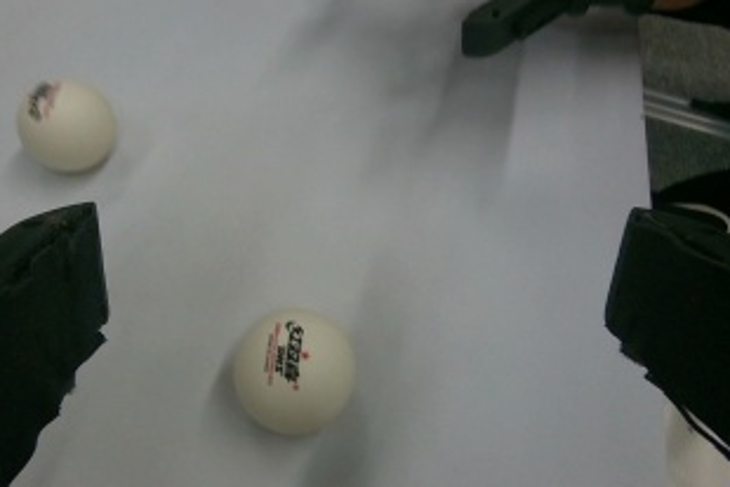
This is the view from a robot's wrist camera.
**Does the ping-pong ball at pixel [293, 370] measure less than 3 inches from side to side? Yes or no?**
Yes

